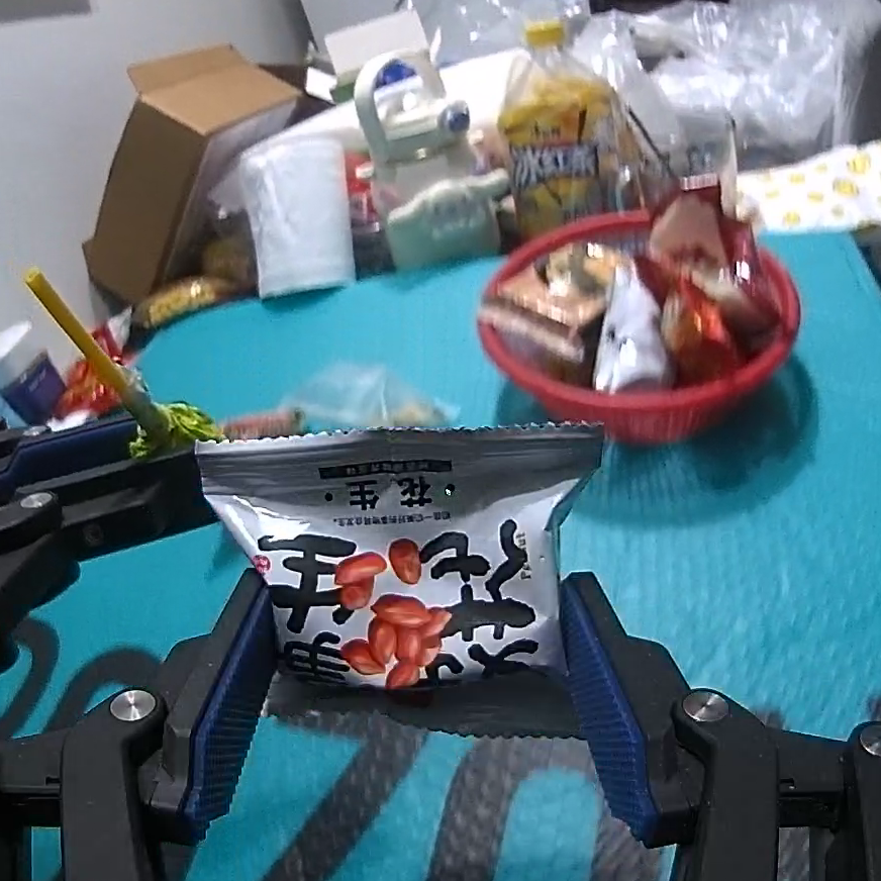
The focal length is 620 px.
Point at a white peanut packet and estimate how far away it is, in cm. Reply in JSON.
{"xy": [402, 554], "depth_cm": 11.3}
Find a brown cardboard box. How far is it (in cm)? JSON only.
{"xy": [206, 107], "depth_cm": 53.7}
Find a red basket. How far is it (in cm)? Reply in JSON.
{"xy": [677, 412], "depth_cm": 27.2}
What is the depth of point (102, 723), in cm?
6.9
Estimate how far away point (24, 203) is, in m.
0.536
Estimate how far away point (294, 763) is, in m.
0.230
